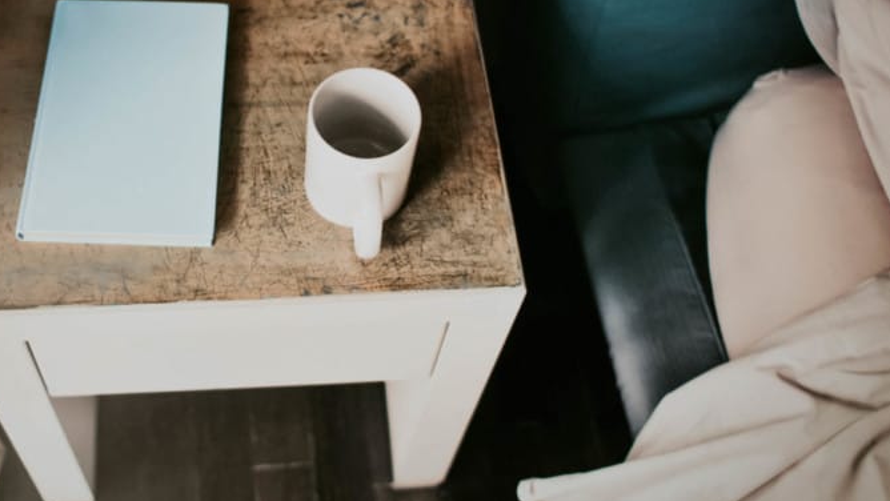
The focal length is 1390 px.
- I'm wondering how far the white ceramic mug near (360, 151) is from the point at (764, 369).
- 354 millimeters
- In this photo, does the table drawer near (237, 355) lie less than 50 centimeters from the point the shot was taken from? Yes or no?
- no
